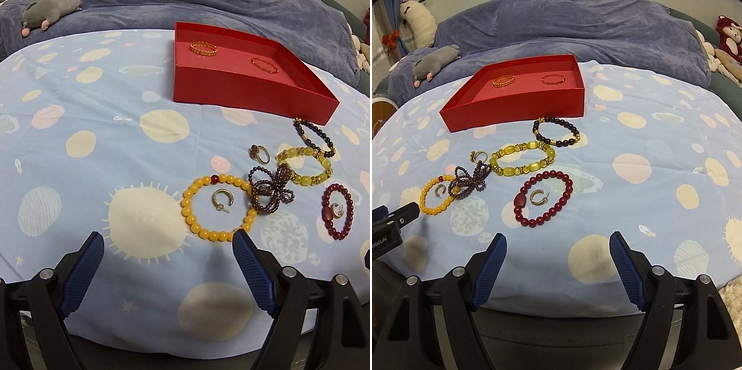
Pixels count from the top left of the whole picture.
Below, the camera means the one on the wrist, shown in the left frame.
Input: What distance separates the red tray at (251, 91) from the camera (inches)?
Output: I'd estimate 8.3 in.
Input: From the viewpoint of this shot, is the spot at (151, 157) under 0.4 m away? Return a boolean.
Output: True
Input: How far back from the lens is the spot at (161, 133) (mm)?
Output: 196 mm.
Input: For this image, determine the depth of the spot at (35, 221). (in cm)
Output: 13.2 cm from the camera.
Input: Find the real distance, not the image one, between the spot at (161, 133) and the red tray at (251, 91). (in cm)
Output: ~12.0 cm
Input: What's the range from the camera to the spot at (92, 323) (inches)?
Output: Roughly 4.0 in from the viewpoint.
